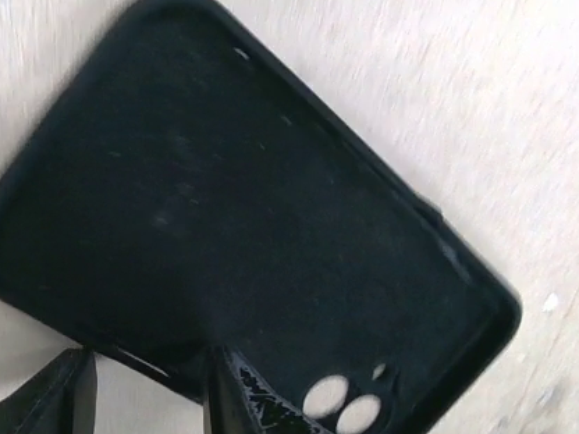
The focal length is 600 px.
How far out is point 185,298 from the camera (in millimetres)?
147

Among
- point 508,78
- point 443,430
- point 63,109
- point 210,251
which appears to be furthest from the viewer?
point 443,430

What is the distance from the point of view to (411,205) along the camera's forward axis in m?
0.167

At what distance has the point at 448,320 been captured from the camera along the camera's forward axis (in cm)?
19.0

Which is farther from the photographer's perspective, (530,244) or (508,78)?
(530,244)

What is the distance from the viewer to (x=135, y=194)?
0.430 feet

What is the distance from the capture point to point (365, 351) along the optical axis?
0.180 meters

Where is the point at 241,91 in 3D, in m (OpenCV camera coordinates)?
(-0.011, -0.027, 0.133)

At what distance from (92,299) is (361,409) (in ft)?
0.315

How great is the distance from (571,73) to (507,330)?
79mm

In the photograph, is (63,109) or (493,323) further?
(493,323)

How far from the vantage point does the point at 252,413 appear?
3.75 inches

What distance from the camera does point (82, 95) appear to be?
119 mm

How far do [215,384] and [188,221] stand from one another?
3.8 centimetres

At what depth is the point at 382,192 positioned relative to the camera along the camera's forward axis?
0.160 metres

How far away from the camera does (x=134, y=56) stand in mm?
120

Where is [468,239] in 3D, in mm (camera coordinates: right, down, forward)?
(51, 7, 185)

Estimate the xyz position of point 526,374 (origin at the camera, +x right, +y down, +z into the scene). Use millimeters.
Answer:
(82, 56, 224)

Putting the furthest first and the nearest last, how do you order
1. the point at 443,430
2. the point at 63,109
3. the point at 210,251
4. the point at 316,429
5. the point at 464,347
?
the point at 443,430
the point at 464,347
the point at 210,251
the point at 63,109
the point at 316,429

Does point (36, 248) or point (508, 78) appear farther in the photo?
point (508, 78)

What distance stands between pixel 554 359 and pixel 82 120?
0.187 m

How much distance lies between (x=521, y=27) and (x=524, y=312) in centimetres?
9.3

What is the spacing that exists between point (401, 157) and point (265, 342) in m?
0.060
